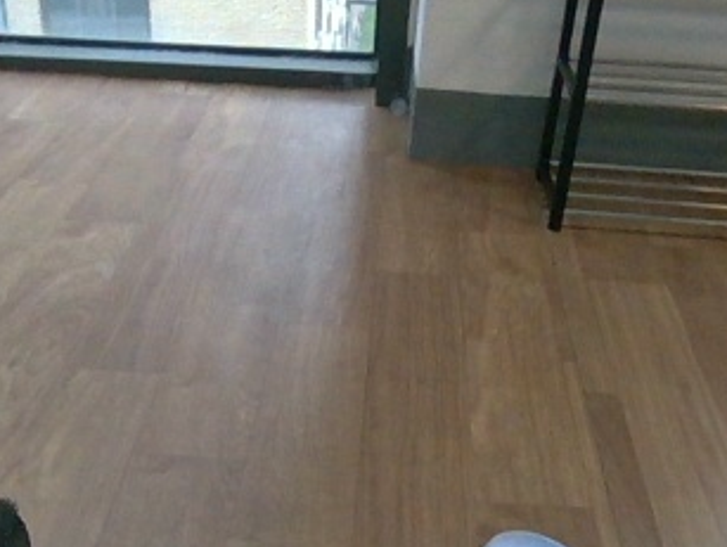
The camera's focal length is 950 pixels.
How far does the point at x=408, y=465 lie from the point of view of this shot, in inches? Approximately 33.7 inches.
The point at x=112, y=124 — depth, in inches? 62.7 inches from the camera.
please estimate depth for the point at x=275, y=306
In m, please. 1.093 metres or so.
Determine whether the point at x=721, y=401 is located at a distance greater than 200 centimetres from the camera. no
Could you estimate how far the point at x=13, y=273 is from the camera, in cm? Approximately 113.8 centimetres.
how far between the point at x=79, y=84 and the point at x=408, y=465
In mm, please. 1212 millimetres or so.
